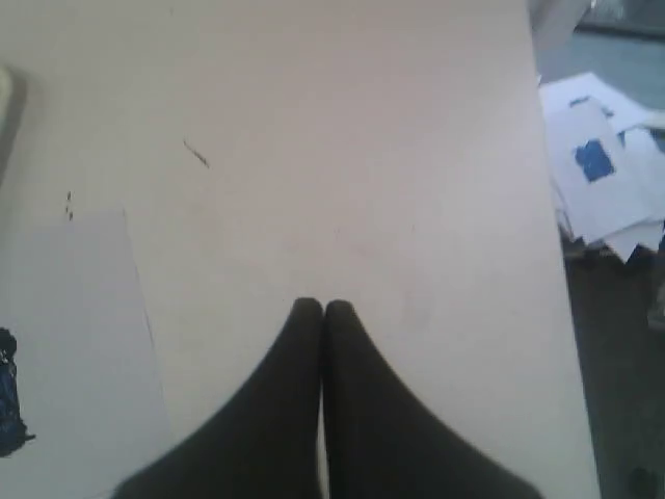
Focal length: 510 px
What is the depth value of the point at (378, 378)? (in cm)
around 8.4 centimeters
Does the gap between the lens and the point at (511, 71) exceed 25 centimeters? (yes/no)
yes
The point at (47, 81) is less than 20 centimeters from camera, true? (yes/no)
no
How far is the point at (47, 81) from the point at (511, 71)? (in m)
around 0.524 meters
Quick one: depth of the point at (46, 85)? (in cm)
around 54.5 centimeters
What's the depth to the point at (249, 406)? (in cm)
around 7.7 centimeters
